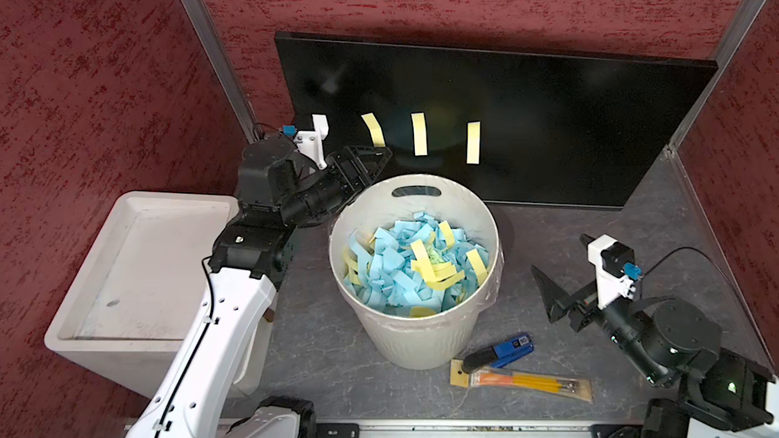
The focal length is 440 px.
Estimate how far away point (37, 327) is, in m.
0.601
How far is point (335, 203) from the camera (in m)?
0.621
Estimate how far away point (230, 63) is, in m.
1.080
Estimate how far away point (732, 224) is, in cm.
103.7
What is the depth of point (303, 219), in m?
0.586
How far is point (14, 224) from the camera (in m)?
0.569
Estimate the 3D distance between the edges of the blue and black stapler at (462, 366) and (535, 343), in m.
0.153
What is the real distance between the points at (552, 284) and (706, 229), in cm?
73.0
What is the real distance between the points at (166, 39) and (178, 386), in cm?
74.1
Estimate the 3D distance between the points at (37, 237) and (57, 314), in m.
0.113
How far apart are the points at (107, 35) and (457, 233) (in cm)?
67.3
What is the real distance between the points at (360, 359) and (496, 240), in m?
0.395
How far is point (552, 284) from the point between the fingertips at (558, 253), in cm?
7.1
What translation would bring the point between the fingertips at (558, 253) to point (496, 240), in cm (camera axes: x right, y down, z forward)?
-9.1, -1.6, 2.3
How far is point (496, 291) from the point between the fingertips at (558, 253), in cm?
11.2
